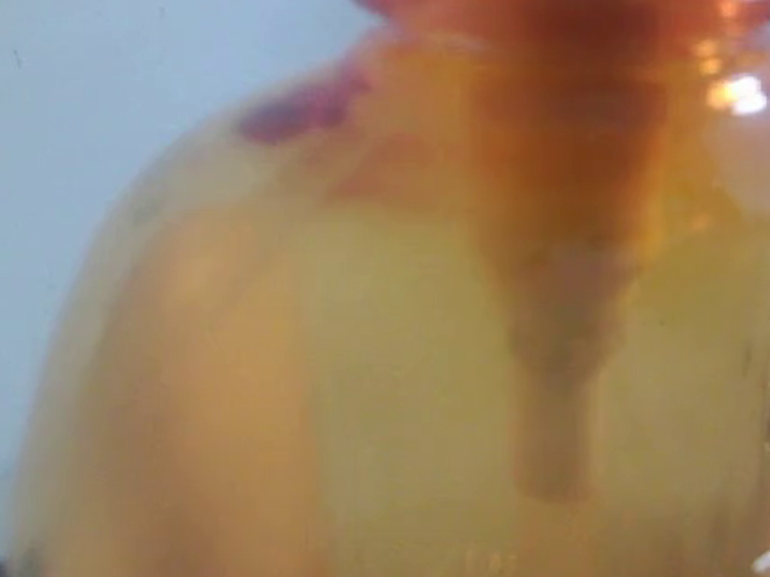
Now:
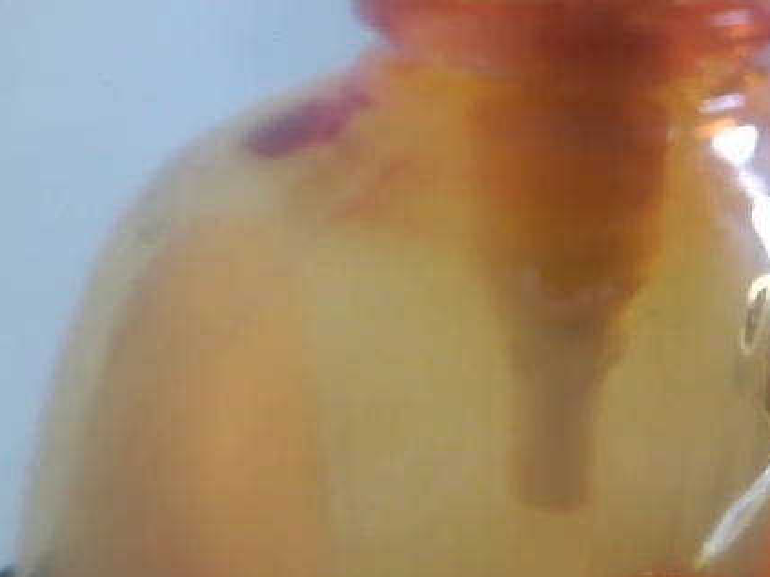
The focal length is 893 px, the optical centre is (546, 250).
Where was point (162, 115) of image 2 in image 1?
[225, 51]
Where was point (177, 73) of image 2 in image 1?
[247, 13]
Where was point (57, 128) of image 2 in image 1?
[120, 43]
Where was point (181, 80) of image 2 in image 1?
[249, 20]
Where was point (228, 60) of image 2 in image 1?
[299, 10]
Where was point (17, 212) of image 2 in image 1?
[64, 117]
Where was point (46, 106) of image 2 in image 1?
[114, 19]
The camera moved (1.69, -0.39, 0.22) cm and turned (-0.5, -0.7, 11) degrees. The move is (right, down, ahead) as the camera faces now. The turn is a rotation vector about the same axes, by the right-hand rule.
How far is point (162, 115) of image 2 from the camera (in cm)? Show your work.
Match in image 1: (225, 51)
Lens distortion: small
Without the rotation = (225, 51) rotated by (0.5, 0.7, -11) degrees = (204, 108)
Shift in x = 204 - 162 = 42 px
Pixels from centre = 204 - 546 = -342 px
Depth = (focal length * move right - pixels from centre * move ahead) / shift = (893 * 1.69 - (-342) * 0.22) / 42 = (1509.17 - (-75.24)) / 42 = 1584.41 / 42 = 37.7 cm
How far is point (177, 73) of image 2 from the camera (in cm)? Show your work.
Match in image 1: (247, 13)
Lens distortion: small
Without the rotation = (247, 13) rotated by (0.5, 0.7, -11) degrees = (218, 66)
Shift in x = 218 - 177 = 41 px
Pixels from centre = 218 - 546 = -328 px
Depth = (focal length * move right - pixels from centre * move ahead) / shift = (893 * 1.69 - (-328) * 0.22) / 41 = (1509.17 - (-72.16)) / 41 = 1581.33 / 41 = 38.6 cm
